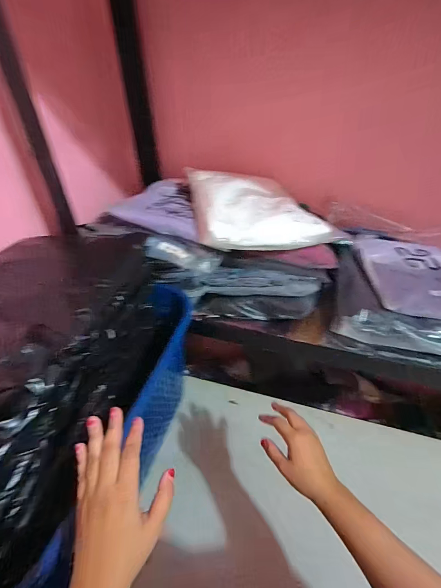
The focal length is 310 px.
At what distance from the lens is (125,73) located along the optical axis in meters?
0.81

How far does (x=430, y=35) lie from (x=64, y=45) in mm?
1092

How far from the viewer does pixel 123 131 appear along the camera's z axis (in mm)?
896

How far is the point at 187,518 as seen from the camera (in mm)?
592

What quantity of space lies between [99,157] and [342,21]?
3.156 feet

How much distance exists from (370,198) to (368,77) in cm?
44.9

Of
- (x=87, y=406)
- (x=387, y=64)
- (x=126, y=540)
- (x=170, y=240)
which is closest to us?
(x=126, y=540)

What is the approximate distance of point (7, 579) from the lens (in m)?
0.38

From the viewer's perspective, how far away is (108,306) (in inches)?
22.59

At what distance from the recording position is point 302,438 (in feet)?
1.55

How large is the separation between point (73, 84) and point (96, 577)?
3.088ft

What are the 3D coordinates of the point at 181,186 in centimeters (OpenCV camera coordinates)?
(-10.4, -29.0, 83.9)

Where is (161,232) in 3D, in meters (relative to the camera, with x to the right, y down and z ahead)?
(-0.127, -0.133, 0.676)

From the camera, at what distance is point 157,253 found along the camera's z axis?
2.202ft

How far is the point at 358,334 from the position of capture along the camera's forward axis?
0.62 metres

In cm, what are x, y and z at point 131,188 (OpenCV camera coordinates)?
(-28.2, -33.5, 98.8)

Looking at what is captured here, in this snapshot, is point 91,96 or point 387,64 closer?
point 91,96

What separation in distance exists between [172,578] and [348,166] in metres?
1.51

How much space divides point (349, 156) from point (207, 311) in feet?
3.47

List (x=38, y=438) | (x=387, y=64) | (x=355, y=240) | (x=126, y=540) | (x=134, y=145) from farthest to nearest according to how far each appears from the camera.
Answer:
(x=387, y=64), (x=134, y=145), (x=355, y=240), (x=38, y=438), (x=126, y=540)

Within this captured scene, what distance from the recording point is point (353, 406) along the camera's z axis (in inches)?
47.22

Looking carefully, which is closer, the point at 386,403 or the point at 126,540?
the point at 126,540

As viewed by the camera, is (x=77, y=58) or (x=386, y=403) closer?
(x=77, y=58)
